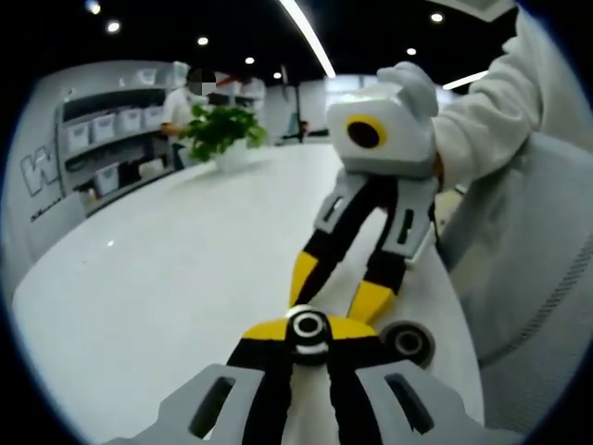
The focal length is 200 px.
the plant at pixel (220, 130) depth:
0.614 meters
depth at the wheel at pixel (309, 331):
0.116 meters
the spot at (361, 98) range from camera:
0.100 meters
